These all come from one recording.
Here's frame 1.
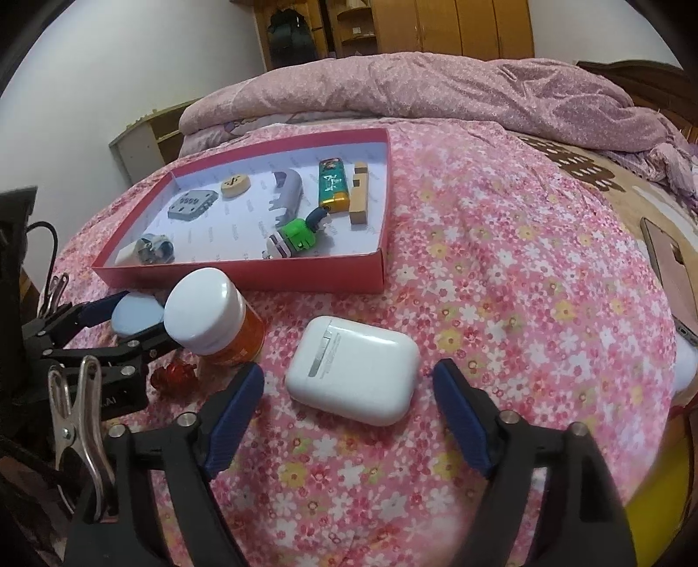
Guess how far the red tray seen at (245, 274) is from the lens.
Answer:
0.144 m
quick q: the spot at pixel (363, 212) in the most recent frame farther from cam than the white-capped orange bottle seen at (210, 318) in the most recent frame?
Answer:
yes
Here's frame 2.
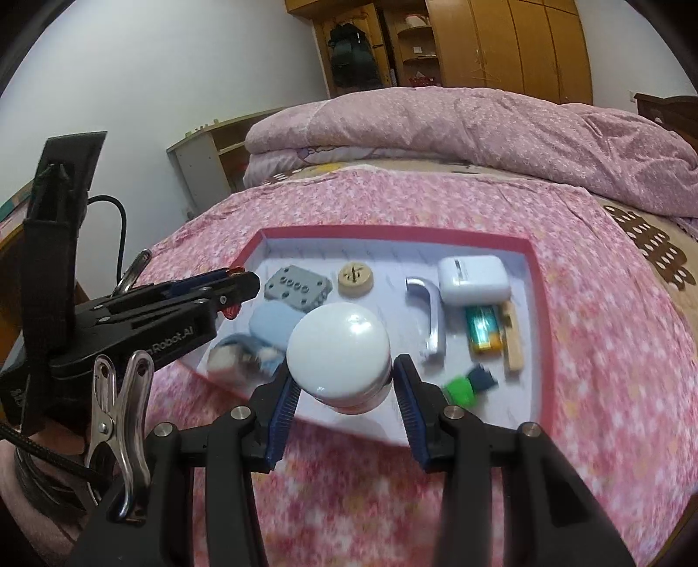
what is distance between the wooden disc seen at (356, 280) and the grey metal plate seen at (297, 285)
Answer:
0.057 m
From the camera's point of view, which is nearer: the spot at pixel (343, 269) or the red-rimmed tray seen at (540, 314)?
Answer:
the red-rimmed tray seen at (540, 314)
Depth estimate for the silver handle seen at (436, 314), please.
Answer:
0.183 m
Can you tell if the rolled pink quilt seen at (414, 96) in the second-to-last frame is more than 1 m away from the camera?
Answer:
no
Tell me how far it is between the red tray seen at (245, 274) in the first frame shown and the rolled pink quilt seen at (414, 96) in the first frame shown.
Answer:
0.639 m
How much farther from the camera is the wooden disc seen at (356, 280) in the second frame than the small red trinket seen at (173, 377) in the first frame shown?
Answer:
0.109 m
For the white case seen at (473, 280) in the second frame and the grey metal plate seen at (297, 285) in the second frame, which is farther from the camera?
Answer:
the grey metal plate
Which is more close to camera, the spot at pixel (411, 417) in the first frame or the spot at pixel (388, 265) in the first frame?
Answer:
the spot at pixel (411, 417) in the first frame
